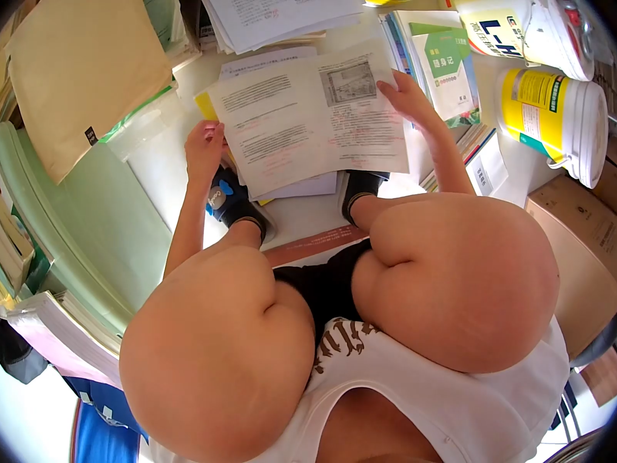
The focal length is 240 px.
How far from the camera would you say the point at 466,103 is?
437 mm

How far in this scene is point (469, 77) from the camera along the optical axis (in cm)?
40.0

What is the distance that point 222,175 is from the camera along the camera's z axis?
48.6cm

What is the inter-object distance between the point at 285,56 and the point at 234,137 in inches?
8.08

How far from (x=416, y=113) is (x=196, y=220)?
1.331 ft

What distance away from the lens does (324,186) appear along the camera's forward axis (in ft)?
1.850

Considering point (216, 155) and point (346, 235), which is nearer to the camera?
point (216, 155)

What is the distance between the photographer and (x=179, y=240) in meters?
0.361

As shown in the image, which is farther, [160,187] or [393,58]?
[160,187]

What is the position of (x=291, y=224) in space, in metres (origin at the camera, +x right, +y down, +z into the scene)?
(-0.043, -0.017, 0.611)

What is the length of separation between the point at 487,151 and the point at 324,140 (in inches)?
19.38

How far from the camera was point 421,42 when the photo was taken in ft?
1.115

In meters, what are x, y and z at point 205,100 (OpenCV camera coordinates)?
(-0.204, -0.263, 0.388)

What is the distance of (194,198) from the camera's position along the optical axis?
37.4 centimetres

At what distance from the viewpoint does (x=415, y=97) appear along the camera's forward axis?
30.8 centimetres

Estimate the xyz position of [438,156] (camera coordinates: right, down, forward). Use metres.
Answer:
(0.215, -0.123, 0.334)

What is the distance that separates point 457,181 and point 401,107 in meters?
0.154

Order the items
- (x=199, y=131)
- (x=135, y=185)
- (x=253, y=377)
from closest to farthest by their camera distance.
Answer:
(x=253, y=377), (x=199, y=131), (x=135, y=185)

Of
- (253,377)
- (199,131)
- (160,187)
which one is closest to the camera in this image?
(253,377)

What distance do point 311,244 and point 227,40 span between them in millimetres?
498

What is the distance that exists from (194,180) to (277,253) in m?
0.312

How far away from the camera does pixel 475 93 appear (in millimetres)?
425

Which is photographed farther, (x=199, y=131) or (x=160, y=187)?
(x=160, y=187)
